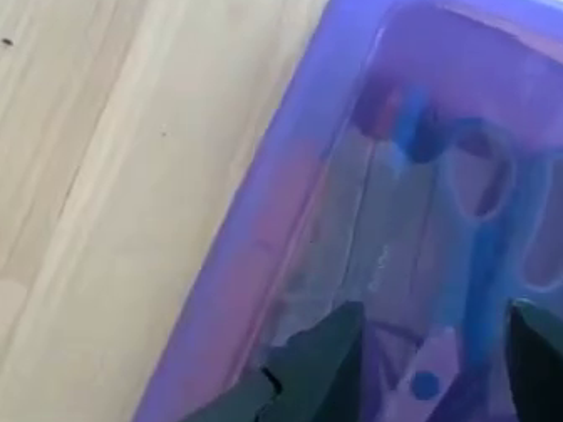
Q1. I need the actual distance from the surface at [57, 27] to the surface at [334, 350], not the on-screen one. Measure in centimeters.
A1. 18.3 cm

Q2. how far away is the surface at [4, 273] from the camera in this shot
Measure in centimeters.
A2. 19.1 cm

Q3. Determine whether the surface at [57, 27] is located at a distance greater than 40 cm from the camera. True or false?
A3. false

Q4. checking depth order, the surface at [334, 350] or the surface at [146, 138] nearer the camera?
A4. the surface at [334, 350]

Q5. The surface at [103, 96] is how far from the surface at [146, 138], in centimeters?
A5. 2.2 cm

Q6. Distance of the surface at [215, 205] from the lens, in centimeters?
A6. 20.4 cm

